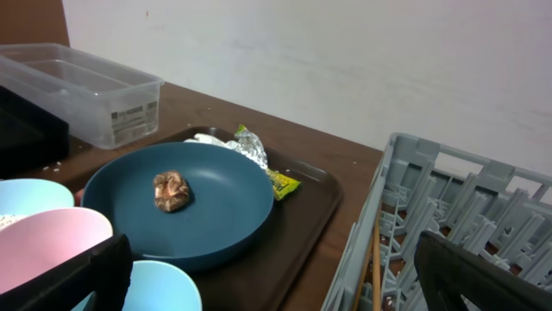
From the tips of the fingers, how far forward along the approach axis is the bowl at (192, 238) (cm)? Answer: 17.2 centimetres
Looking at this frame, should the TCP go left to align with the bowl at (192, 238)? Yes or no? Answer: yes
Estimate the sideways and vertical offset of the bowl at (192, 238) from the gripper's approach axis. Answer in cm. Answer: 9.1 centimetres left; 14.3 centimetres down
